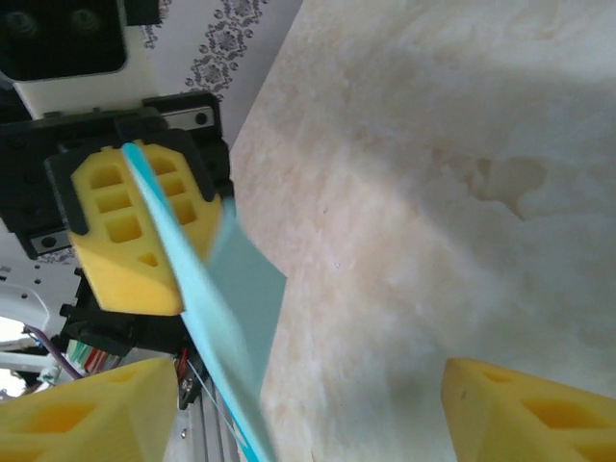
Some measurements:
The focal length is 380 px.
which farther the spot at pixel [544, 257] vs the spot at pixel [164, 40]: The spot at pixel [164, 40].
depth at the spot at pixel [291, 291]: 31.9 cm.
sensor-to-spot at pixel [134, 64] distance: 15.6 cm.
